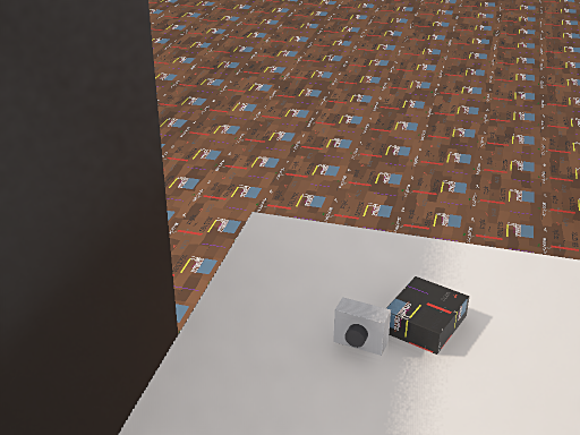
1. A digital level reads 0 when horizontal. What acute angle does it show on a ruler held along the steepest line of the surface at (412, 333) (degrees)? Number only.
90
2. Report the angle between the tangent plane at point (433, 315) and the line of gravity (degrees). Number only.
90
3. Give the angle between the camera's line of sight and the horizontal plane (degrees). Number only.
32
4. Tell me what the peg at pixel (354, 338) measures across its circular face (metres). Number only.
0.03
